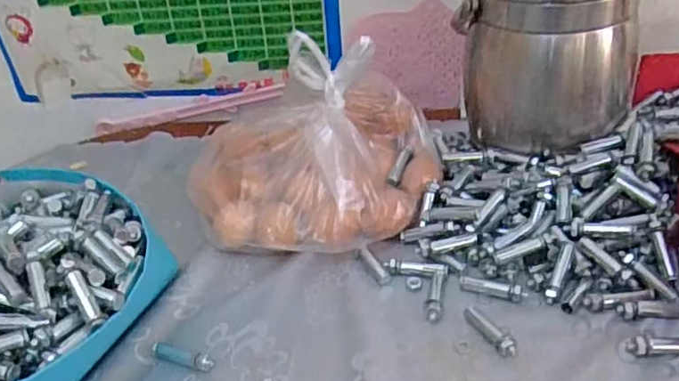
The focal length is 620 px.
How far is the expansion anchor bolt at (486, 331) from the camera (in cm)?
47.7
